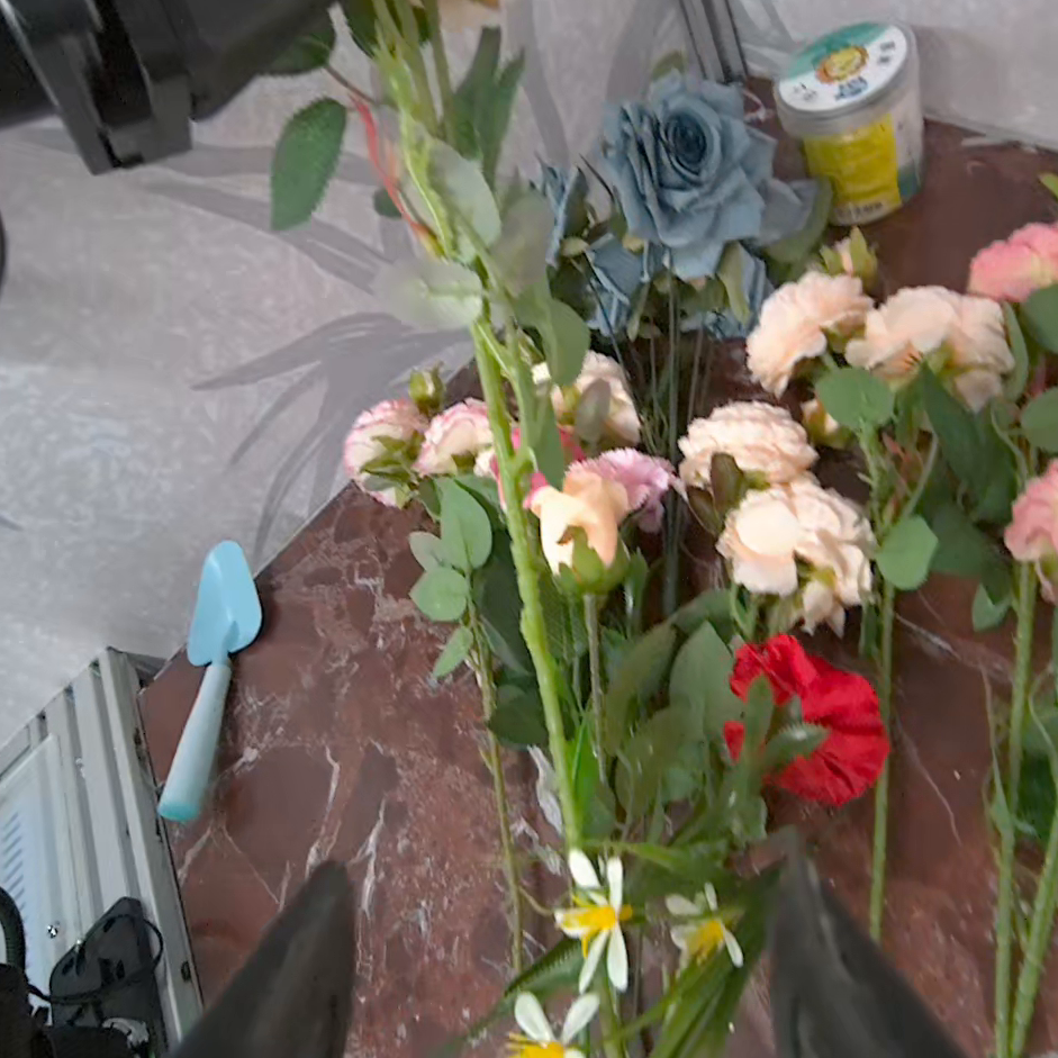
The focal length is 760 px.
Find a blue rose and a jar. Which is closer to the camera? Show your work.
Blue rose: pixel (683, 153), depth ≈ 41.2 cm
Jar: pixel (847, 87), depth ≈ 46.0 cm
Compare the depths: 41.2 < 46.0
Closer: blue rose
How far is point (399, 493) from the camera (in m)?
0.57
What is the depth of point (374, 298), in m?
0.64
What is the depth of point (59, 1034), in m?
0.40
